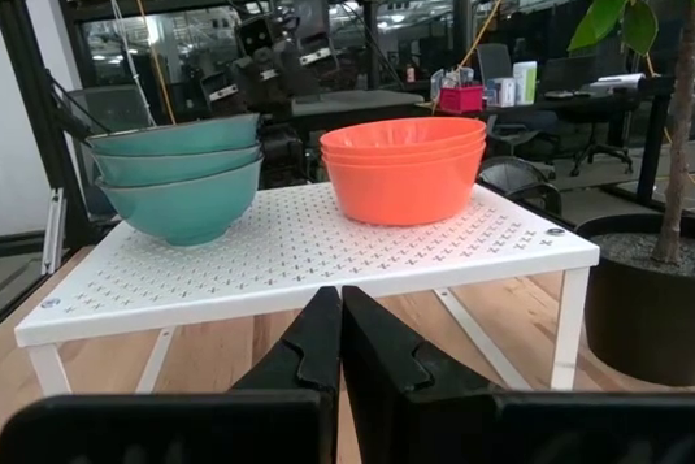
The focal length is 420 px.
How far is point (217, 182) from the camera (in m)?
0.278
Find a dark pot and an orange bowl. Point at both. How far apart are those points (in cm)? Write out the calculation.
Dark pot: at (648, 309), depth ~ 28.9 cm
Orange bowl: at (394, 195), depth ~ 28.4 cm
Difference in the image plane ~ 19.5 cm
Depth difference = 28.9 - 28.4 = 0.5 cm
Total distance = sqrt(difference in the image plane**2 + depth difference**2) = sqrt(19.5**2 + 0.5**2) = 19.5 cm
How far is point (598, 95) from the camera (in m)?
2.673
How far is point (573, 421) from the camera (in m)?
0.035
